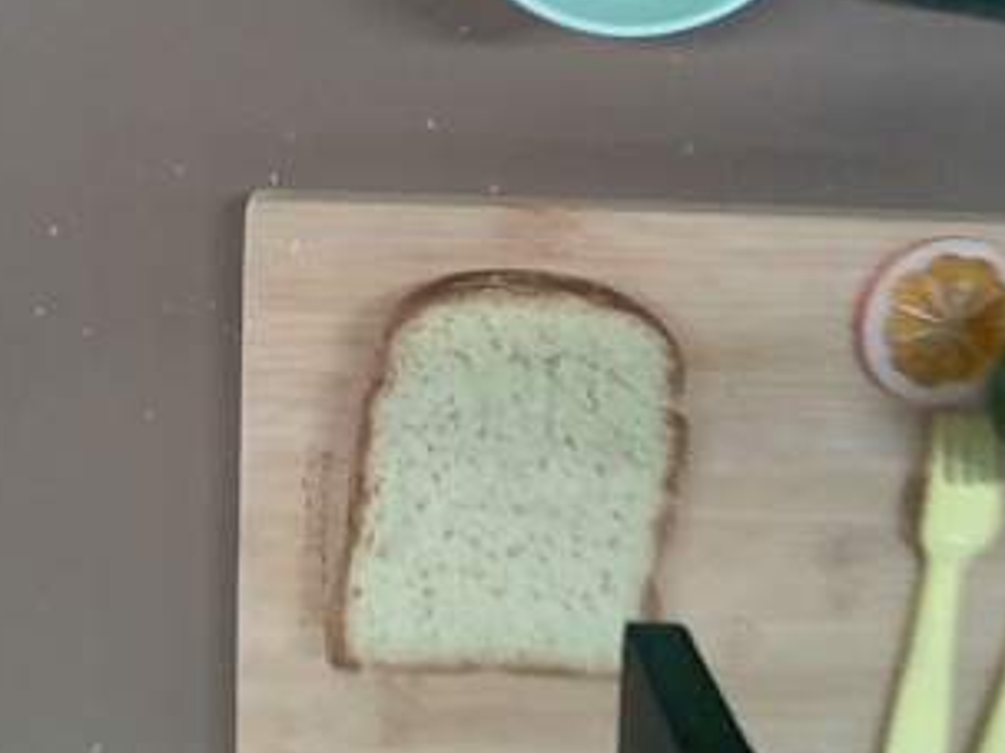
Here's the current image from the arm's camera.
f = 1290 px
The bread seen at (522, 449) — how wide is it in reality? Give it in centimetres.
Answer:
10.4 cm.
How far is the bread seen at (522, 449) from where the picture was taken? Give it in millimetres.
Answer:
421 mm.
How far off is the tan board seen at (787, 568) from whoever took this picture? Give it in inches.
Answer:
17.8 in.
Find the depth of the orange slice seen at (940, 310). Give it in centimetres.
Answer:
42.2 cm.
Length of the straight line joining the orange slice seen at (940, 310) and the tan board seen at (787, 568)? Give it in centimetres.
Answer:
10.6 cm.
